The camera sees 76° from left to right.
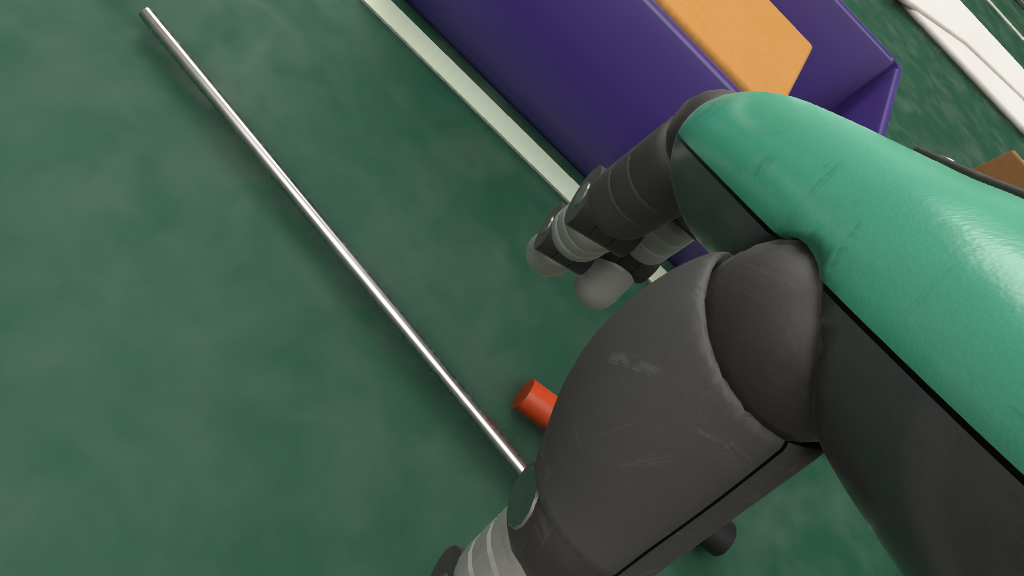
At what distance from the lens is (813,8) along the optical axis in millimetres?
577

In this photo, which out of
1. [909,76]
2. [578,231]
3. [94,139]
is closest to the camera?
[578,231]

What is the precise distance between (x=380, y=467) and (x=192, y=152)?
19.0 cm

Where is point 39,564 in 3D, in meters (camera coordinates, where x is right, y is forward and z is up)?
(-0.174, 0.244, -0.102)

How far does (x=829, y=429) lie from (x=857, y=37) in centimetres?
60.4

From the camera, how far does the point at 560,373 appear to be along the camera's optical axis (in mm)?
406

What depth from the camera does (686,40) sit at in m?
0.396

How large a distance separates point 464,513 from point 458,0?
1.095 feet

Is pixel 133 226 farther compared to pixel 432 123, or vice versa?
pixel 432 123

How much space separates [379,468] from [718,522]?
0.243 meters

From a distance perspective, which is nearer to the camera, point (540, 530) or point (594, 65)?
point (540, 530)

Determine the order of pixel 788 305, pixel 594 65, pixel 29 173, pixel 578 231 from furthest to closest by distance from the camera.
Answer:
pixel 594 65 > pixel 29 173 > pixel 578 231 > pixel 788 305

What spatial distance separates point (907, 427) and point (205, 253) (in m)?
0.321

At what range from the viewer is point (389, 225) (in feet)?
1.274

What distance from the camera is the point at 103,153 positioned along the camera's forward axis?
321mm

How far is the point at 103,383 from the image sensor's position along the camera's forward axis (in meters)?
0.279

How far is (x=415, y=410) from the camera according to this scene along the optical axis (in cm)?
34.6

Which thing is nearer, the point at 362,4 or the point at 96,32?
the point at 96,32

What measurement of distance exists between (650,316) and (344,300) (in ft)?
0.899

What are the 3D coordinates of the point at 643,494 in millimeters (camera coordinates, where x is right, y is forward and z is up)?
(21, 104, -33)

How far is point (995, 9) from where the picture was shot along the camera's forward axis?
1461mm

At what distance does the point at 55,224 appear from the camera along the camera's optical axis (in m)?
0.296

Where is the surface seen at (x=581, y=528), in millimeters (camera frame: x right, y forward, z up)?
(12, 113, -41)
